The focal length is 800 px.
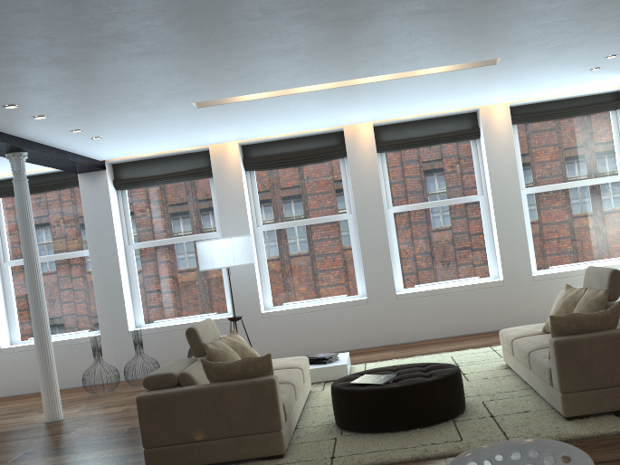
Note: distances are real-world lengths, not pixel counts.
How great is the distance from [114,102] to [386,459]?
4.08 m

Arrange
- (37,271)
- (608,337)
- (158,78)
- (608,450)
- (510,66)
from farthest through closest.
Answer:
1. (37,271)
2. (510,66)
3. (158,78)
4. (608,337)
5. (608,450)

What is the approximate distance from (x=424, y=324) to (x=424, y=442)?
531 centimetres

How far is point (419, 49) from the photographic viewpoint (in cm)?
679

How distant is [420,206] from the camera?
1107 centimetres

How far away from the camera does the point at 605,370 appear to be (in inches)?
215

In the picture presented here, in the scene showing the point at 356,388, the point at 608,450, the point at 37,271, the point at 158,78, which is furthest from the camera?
the point at 37,271

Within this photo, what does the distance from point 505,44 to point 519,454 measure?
3.73m

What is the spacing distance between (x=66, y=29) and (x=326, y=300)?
6.74 m

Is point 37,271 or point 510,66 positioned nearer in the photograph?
point 510,66

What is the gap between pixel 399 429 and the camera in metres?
5.86

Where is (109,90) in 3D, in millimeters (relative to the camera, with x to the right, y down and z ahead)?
(-1676, -1188, 6843)

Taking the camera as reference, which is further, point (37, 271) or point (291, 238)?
point (291, 238)

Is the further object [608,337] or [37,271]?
[37,271]

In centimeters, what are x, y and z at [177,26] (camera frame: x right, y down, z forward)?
(-85, -133, 527)

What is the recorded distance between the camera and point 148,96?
725 centimetres

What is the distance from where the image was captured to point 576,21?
6.52 m

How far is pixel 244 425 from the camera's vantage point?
5633 mm

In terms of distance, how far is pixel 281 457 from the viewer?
5641 mm

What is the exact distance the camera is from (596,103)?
10.8 metres

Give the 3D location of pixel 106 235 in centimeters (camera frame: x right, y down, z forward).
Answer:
(-277, 5, 1106)

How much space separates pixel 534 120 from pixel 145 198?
5511 millimetres

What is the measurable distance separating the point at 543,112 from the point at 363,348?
4047mm
